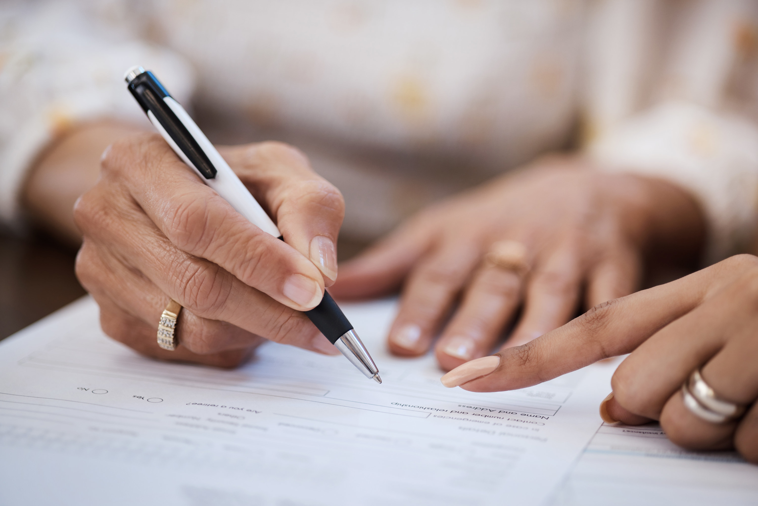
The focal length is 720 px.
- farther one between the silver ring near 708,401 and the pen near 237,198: the pen
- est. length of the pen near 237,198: 144 mm
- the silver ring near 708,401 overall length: 18 mm
